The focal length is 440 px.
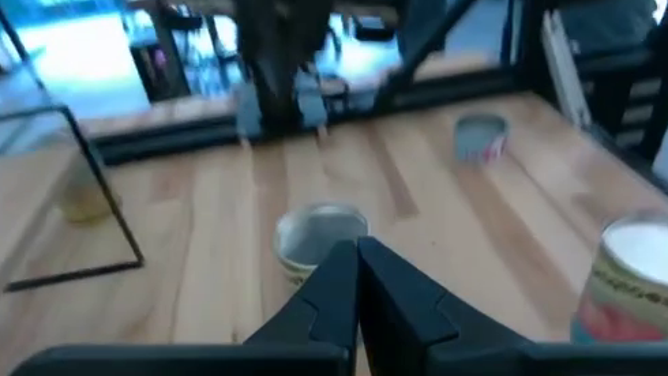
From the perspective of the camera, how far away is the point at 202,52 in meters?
2.48

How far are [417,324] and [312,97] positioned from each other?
1.939 feet

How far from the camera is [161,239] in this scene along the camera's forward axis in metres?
0.47

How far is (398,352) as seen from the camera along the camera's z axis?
72 mm

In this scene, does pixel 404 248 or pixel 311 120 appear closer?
pixel 404 248

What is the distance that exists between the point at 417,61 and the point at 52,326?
52.0cm

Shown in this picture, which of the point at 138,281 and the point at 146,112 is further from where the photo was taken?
the point at 146,112

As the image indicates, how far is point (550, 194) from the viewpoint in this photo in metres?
0.47

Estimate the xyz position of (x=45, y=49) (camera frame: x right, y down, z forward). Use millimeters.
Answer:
(-2195, -1052, 3206)

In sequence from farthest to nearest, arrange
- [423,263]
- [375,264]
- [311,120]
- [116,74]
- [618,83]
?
1. [116,74]
2. [618,83]
3. [311,120]
4. [423,263]
5. [375,264]

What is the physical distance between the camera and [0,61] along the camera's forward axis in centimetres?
315.0

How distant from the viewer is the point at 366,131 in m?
0.61

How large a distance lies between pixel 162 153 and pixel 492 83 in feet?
1.58

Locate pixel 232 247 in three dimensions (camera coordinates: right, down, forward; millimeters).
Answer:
(-105, 61, 449)

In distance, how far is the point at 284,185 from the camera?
0.53 metres

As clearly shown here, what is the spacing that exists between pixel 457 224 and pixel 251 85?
39.5cm

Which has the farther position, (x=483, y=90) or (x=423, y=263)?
(x=483, y=90)

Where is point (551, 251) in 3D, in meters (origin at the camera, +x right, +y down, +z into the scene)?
(0.194, 0.057, 0.405)

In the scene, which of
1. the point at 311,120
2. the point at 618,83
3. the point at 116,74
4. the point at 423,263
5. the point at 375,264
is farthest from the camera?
the point at 116,74

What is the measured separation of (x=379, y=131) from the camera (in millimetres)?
603

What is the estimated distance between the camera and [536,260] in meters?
0.40

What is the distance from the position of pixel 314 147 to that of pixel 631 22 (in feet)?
1.68

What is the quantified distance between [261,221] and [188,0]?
0.790ft
